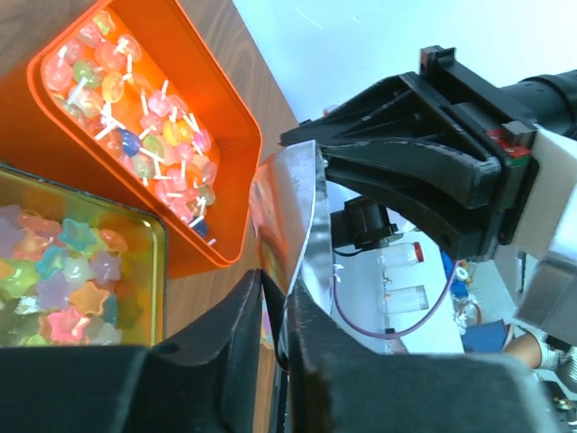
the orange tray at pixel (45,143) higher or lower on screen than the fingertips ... Higher.
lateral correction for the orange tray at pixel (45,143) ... Left.
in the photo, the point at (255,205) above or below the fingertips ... Above.
